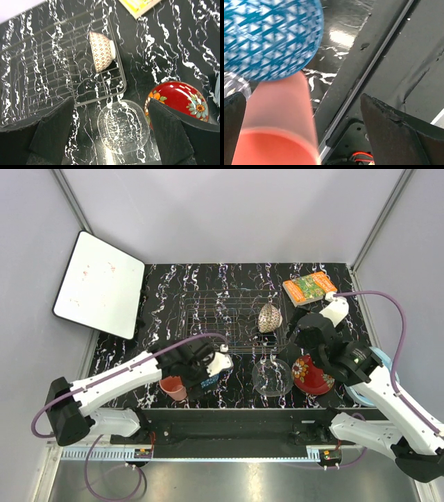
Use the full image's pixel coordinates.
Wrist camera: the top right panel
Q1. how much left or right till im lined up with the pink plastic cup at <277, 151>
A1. I'd say 2.9 cm left.

